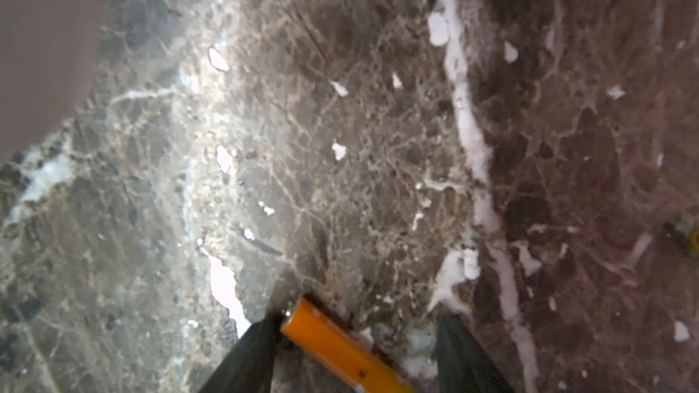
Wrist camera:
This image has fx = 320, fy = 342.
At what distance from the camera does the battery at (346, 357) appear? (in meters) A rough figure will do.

around 0.09 m

